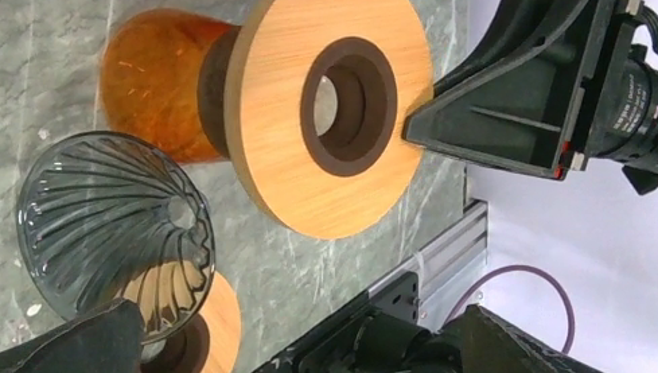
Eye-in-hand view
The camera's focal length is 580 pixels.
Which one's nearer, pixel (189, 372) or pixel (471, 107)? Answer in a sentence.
Pixel (471, 107) is nearer.
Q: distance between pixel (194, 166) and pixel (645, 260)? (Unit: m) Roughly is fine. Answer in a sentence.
It's about 0.54 m.
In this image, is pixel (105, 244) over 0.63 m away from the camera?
No
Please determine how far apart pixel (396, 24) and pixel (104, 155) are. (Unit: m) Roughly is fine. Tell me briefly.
~0.17 m
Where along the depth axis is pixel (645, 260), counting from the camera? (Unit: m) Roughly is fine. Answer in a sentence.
It's roughly 0.67 m from the lens.
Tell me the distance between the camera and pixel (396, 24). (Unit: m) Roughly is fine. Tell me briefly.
About 0.29 m.
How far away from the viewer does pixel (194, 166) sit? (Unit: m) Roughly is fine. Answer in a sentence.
I'd estimate 0.38 m.
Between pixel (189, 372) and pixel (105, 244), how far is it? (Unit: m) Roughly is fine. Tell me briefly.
Around 0.10 m, point to point.
